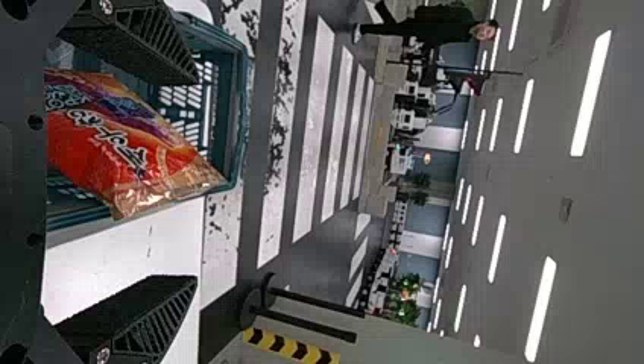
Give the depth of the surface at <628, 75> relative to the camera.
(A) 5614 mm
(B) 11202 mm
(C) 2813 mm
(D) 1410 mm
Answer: C
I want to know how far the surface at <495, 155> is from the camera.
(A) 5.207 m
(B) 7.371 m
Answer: B
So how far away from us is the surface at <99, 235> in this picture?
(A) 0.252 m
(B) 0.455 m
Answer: B
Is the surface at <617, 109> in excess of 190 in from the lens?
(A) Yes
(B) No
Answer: B
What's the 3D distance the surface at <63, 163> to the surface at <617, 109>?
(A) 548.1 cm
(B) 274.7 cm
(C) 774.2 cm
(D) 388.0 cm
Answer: D
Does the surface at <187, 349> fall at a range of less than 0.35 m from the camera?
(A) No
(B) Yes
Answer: A
